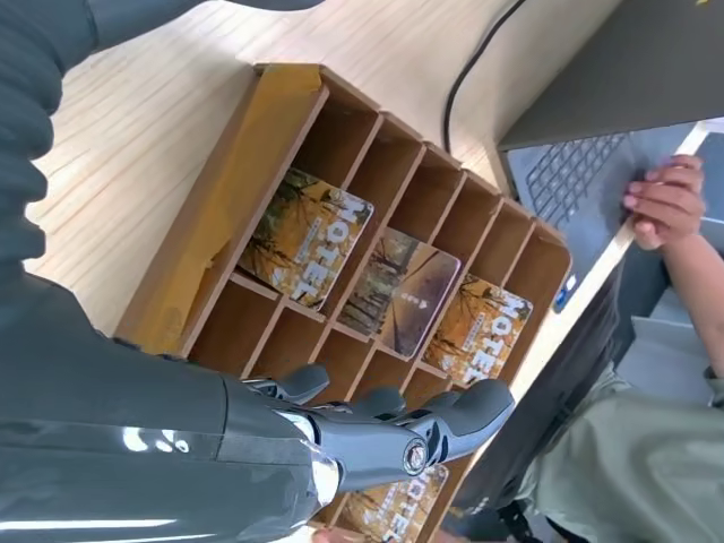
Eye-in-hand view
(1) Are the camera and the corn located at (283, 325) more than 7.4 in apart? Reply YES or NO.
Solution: I can't find the corn in this picture.
(2) Check whether the distance from the camera to pixel (119, 151) is below 20 in. Reply YES or NO.
Solution: YES
(3) Find the wooden rack and give the pixel.
Solution: (205, 214)
